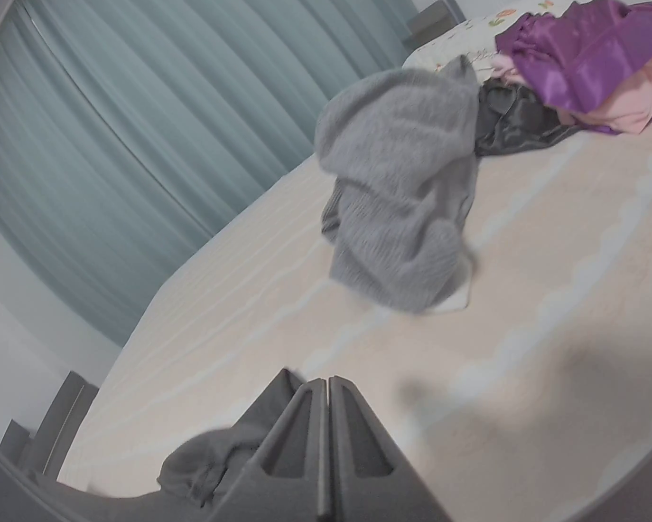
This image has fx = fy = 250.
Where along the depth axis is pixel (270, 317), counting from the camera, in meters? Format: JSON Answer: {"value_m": 0.256}
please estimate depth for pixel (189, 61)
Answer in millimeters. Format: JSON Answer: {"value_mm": 911}
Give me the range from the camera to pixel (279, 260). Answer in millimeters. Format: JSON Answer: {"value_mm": 350}
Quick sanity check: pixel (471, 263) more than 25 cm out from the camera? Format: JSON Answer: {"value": false}
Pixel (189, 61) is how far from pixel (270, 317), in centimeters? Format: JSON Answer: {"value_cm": 139.3}
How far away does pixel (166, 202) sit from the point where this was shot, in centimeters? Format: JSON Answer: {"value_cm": 126.3}
